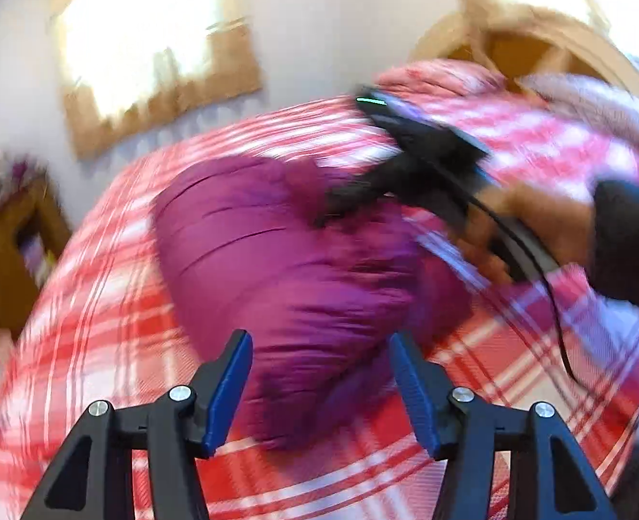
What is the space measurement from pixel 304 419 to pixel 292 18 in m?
2.370

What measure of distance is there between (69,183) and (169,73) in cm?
107.9

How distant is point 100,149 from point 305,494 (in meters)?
2.236

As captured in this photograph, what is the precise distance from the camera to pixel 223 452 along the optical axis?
0.155 m

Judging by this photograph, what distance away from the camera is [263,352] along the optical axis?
13.4 cm

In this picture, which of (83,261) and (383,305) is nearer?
(383,305)

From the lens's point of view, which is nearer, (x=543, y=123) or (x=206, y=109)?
(x=543, y=123)

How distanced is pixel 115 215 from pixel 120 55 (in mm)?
1664

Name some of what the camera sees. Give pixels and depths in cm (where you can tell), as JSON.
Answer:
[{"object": "magenta puffer jacket", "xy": [298, 263], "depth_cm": 16.9}, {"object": "wooden headboard", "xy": [524, 51], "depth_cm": 87.9}, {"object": "curtained window", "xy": [144, 37]}]

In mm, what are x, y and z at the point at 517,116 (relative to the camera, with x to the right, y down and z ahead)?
(617, -444, 689)

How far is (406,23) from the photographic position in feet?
4.777

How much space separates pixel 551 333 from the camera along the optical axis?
178 millimetres

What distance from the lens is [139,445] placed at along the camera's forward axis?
6.0cm

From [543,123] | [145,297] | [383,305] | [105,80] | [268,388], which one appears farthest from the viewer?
[105,80]

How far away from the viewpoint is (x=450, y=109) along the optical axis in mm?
803

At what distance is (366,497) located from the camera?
12.2 cm

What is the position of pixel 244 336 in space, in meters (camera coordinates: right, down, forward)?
(-0.028, 0.029, 0.108)

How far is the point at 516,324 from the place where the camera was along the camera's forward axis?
7.68 inches
